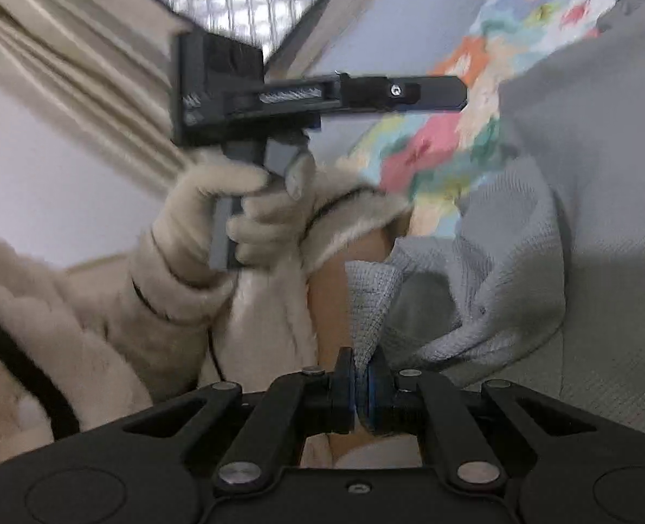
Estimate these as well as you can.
Prompt: Compute the depth of the spot at (70, 23) in camera coordinates.
Response: 944 mm

Prompt: How far into the scene is the spot at (441, 102), counting from the camera?
Response: 204 mm

Prompt: Distance of the spot at (208, 312) from the lens?
Response: 364 mm

